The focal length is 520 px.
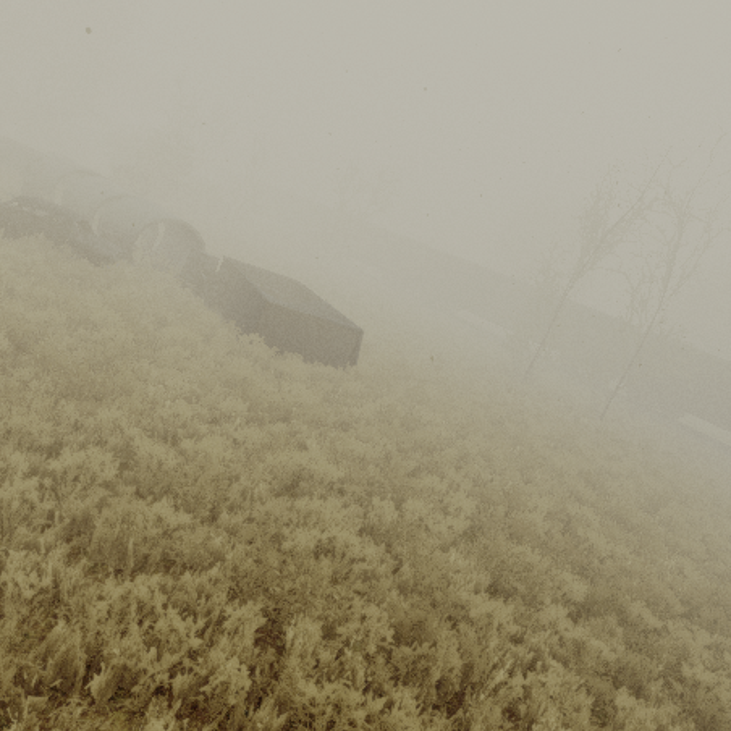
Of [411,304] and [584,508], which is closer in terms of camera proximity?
[584,508]

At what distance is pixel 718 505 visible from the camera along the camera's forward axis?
1572cm

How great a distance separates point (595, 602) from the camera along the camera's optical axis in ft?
24.4

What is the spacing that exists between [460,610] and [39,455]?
16.6ft

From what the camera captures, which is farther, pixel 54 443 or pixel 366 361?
pixel 366 361

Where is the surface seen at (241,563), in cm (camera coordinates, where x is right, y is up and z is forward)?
(-110, -180, 511)

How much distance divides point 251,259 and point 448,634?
25634 mm

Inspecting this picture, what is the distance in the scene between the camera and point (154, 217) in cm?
1751

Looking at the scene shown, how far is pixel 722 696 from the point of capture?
593cm

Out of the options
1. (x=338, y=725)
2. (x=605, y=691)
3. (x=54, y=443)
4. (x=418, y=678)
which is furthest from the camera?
(x=54, y=443)

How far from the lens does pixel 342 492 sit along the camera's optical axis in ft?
28.1

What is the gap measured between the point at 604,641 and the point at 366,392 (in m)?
7.67

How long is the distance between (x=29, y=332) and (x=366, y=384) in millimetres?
7361

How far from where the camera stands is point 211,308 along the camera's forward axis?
55.4ft

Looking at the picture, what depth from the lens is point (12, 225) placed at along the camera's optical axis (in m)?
14.1

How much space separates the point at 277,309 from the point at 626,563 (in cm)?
949

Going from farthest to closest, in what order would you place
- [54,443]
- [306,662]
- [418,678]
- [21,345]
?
1. [21,345]
2. [54,443]
3. [418,678]
4. [306,662]

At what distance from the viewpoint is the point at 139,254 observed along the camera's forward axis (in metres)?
18.2

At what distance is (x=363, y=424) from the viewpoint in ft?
35.5

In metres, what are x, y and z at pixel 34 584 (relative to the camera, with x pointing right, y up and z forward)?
(-2.59, -1.71, 4.58)

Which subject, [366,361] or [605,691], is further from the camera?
[366,361]
